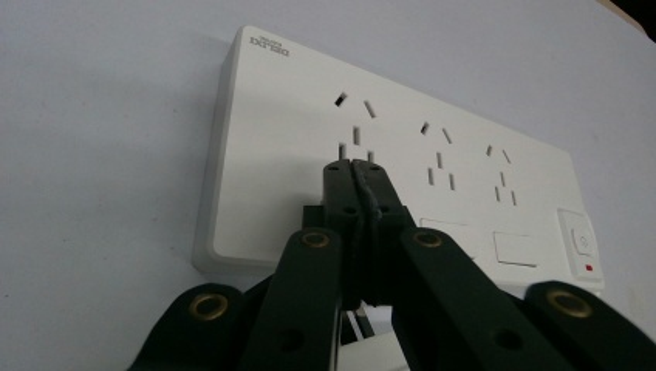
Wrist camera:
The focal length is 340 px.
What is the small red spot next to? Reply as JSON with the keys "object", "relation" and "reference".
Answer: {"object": "small red spot", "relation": "next to", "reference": "switch"}
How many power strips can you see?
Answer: Just one.
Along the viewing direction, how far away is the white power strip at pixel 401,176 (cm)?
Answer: 13.8
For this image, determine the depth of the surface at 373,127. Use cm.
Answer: 13.9
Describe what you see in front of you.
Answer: A white power strip with groups of slotted sockets lies on a plain, pale surface, seen at a slant. My black gripper, with brass-coloured rings at its joints, reaches in from the bottom with its fingers together. Part of another white object shows beneath the gripper.
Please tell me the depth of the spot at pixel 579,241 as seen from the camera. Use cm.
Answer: 18.3
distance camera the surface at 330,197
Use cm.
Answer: 8.6
